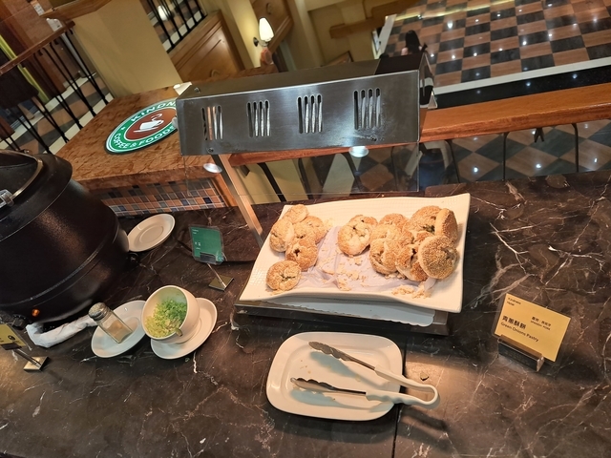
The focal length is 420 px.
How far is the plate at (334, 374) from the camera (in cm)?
73.1
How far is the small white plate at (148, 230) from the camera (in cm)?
122.7
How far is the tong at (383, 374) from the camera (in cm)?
68.2
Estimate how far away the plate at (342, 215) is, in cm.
83.4
